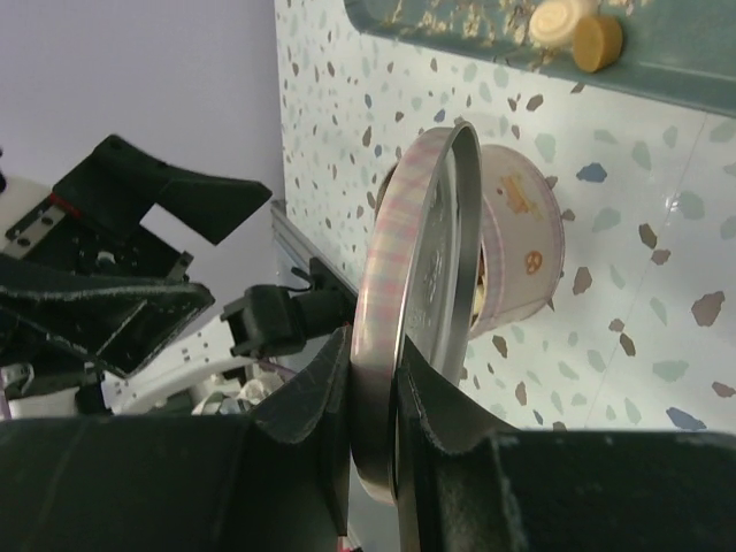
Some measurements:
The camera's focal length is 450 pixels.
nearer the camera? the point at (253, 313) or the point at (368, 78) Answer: point at (368, 78)
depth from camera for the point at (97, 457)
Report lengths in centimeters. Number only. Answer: 3
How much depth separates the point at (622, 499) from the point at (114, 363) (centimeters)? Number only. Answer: 22
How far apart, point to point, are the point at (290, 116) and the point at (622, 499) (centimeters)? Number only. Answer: 69
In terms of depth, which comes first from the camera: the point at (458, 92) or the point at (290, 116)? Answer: point at (458, 92)
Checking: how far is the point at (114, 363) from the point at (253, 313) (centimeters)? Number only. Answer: 29
